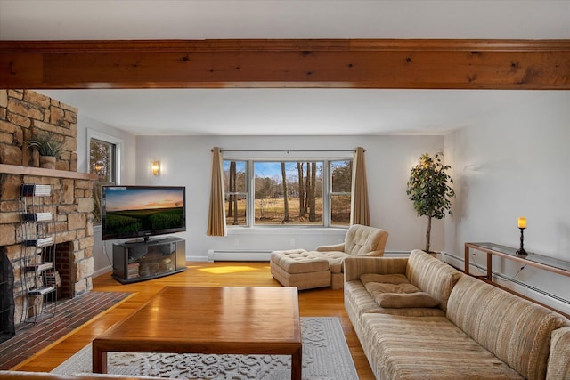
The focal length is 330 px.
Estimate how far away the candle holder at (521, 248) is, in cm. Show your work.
Edge pixels: (519, 227), (522, 257)
True size ≈ 33.2 cm
Apparent size = √((522 - 519)² + (257 - 227)²) = 30 px
Distance from the camera = focal length × true size / apparent size = 330 × 33.2 / 30 = 365.2 cm
